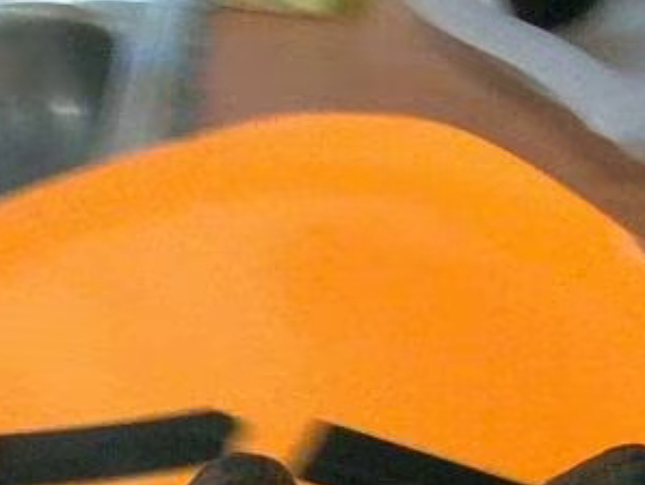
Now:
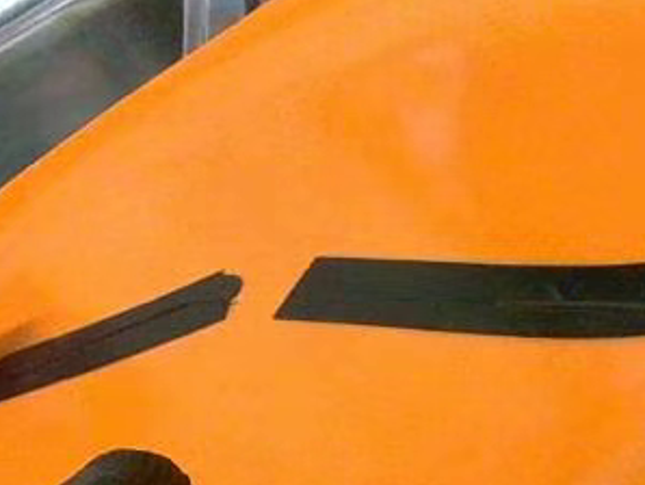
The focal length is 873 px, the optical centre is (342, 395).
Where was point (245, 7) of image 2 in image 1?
[179, 83]
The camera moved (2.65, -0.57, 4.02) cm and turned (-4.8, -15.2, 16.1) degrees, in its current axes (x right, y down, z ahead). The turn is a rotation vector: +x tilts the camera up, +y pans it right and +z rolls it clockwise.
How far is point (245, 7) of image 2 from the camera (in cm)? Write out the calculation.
Same point in image 1: (179, 83)
Lens distortion: small
Corrected for the turn = (179, 83) rotated by (4.8, 15.2, -16.1) degrees = (318, 34)
Parallax in x = 318 − 245 = 73 px
Pixels from centre = 318 − 342 = -24 px
Depth = (focal length × move right − pixels from centre × move ahead) ÷ parallax = (873 × 2.65 − (-24) × 4.02) ÷ 73 = (2313.45 − (-96.48)) ÷ 73 = 2409.93 ÷ 73 = 33.0 cm
